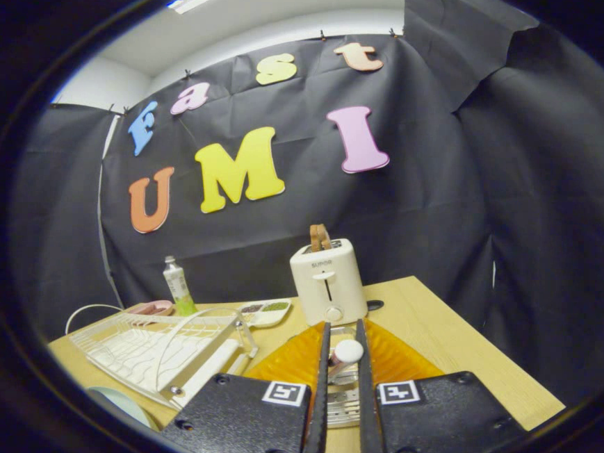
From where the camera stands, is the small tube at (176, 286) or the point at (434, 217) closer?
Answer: The small tube at (176, 286).
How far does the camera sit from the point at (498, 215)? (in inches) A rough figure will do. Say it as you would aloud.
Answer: Twenty-one inches.
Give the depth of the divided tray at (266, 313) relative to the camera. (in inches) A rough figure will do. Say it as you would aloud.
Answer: Nineteen inches.
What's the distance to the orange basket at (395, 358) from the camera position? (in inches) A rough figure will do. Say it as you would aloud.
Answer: Three inches.
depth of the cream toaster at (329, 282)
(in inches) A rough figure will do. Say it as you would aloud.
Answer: Fourteen inches.
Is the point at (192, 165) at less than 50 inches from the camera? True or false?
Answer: True.
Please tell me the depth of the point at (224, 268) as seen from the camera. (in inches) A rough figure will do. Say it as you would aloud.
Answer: Thirty inches.
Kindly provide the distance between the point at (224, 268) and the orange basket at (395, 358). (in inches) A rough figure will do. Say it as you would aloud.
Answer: Thirty inches.
